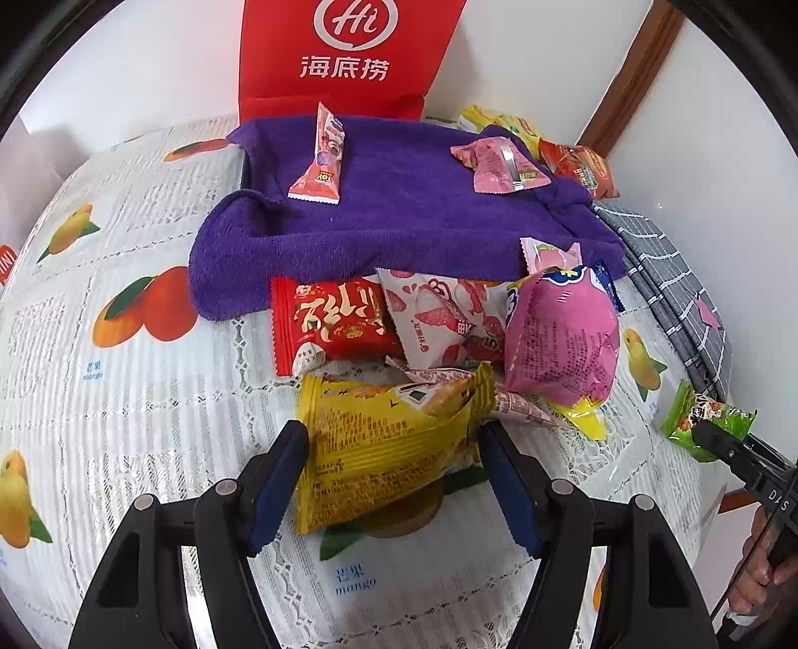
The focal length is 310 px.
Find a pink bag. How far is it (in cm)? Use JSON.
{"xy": [564, 340], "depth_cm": 12.8}
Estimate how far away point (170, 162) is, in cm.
21.6
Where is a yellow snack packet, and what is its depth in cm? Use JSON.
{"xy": [389, 440], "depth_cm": 9.9}
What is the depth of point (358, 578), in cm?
9.6
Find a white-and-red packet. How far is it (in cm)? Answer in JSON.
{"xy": [444, 315], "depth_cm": 15.1}
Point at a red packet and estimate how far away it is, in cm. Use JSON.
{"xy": [334, 325], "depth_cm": 13.5}
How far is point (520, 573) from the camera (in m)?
0.108
